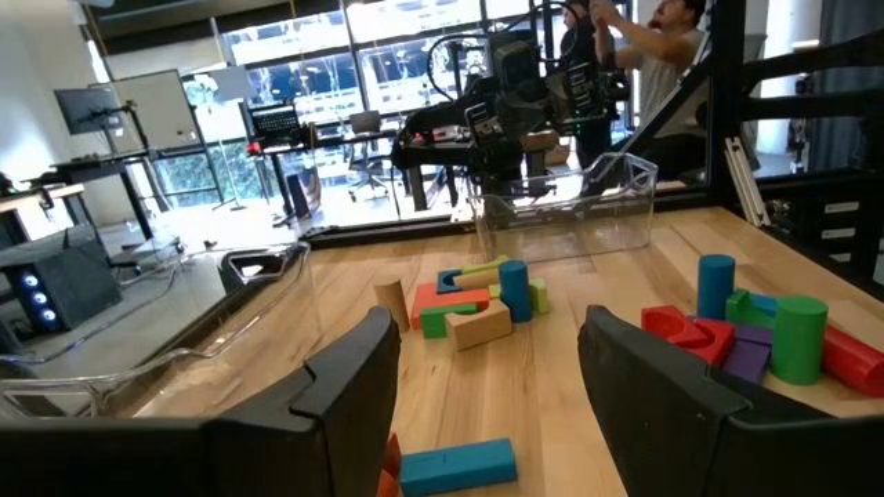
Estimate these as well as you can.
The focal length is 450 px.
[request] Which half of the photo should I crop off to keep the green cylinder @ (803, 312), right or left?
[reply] left
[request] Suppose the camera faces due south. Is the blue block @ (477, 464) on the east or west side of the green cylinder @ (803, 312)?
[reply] east
